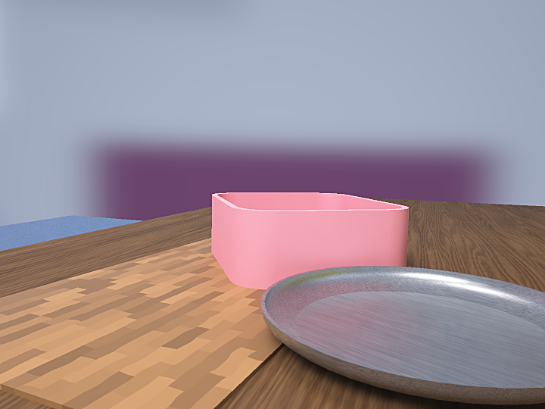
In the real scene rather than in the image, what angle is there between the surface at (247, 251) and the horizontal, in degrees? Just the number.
90

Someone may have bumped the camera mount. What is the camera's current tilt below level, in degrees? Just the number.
6

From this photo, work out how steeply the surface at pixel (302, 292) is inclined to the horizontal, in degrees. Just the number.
27

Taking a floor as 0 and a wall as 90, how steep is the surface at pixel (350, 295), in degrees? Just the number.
2

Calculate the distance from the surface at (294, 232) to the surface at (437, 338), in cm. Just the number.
14

